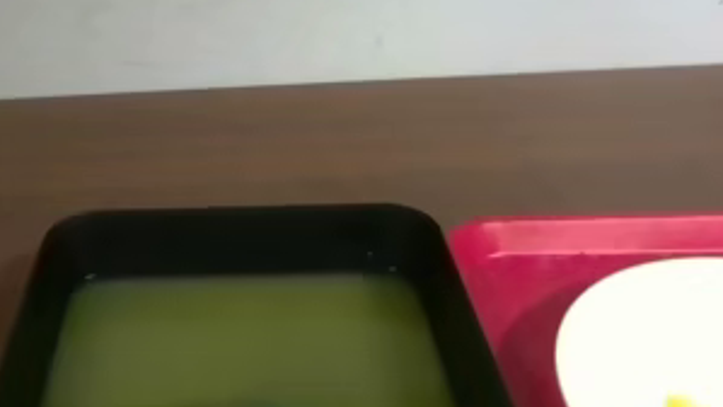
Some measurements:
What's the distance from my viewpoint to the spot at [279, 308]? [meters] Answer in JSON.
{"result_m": 0.371}
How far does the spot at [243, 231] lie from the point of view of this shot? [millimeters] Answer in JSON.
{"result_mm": 389}
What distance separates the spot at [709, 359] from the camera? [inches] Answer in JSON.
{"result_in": 14.4}
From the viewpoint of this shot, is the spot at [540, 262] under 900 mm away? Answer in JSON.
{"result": true}
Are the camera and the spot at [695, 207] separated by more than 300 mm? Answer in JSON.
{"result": true}
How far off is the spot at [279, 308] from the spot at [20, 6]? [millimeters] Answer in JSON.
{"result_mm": 360}
